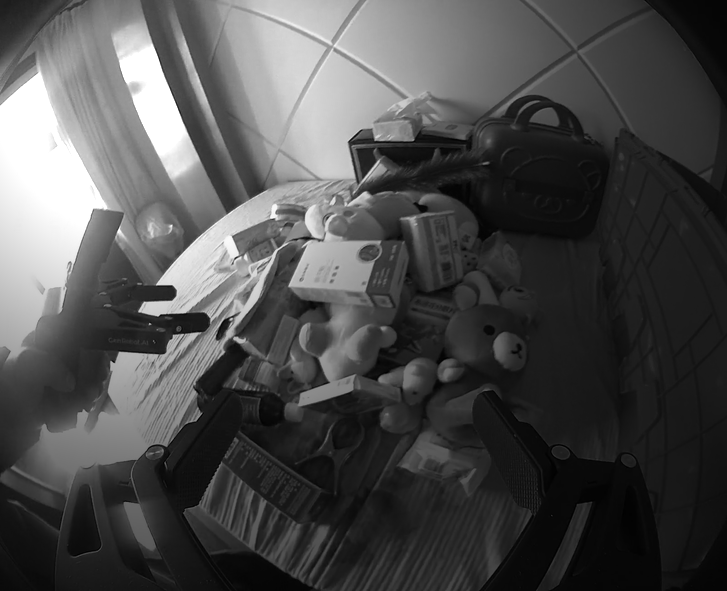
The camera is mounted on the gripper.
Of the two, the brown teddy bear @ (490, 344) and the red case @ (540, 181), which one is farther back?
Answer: red case
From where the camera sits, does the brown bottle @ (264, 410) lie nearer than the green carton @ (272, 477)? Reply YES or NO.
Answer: NO
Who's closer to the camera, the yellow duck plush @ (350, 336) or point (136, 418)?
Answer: yellow duck plush @ (350, 336)
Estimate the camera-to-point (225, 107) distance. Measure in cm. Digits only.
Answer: 76.2
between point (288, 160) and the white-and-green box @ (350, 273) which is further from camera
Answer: point (288, 160)
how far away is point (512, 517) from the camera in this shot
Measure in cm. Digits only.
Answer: 23.5
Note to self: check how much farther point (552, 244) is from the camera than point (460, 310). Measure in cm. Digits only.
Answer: 15.4
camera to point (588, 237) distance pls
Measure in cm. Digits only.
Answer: 49.5
